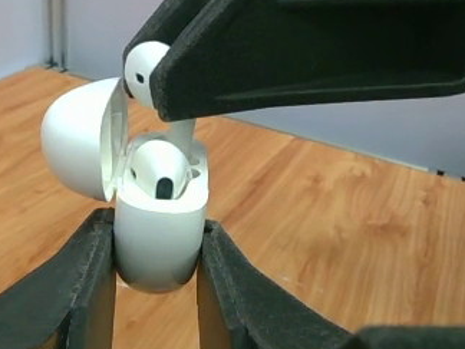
1. Tell me how wide the white earbud at 161,173 is. Report lengths in mm. Leave out the unit.
15
2. Can you tell how far the white charging case at 88,151 is from the camera? Report lengths in mm. Leave out the unit.
118
3. What's the distance to the white earbud at 161,173 from the camera position? Report lengths in mm. Leave out the unit.
124
